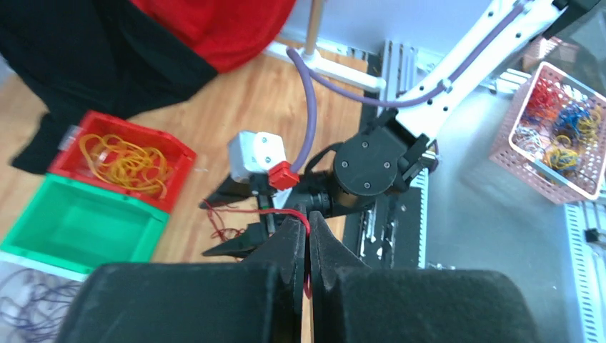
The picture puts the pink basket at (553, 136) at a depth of 73.1 centimeters.
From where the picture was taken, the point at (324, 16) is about 76.2 centimeters away.
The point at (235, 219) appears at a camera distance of 56.9 centimeters.
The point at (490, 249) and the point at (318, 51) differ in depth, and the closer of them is the point at (490, 249).
